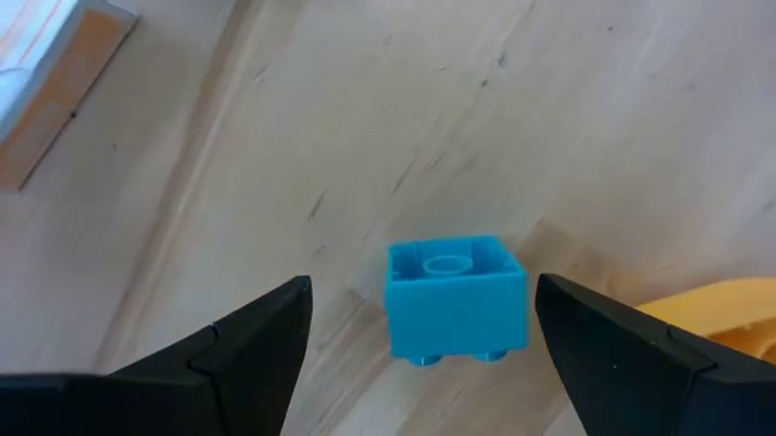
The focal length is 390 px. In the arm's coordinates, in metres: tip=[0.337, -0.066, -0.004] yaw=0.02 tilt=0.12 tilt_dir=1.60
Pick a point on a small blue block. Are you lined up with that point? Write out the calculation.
Small blue block: pixel (457, 297)
Spot straight below the gripper: (427, 290)
Gap right in the picture ≈ 0.005 m
Gap up in the picture ≈ 0.007 m
Picture right, in the arm's axes = (cos(yaw), sin(yaw)) = (cos(0.02), sin(0.02)) = (1.000, 0.020)
Picture up, in the arm's axes = (-sin(yaw), cos(yaw)) = (-0.020, 1.000)
Move = gap right × picture right + gap up × picture up = 0.005 × (1.000, 0.020) + 0.007 × (-0.020, 1.000) = (0.005, 0.007) m
Target = tip + move = (0.337, -0.066) + (0.005, 0.007) = (0.342, -0.059) m
Length of the move = √(0.005² + 0.007²) = 0.009 m
Lined up (within 0.02 m)? 0.009 < 0.02, so yes
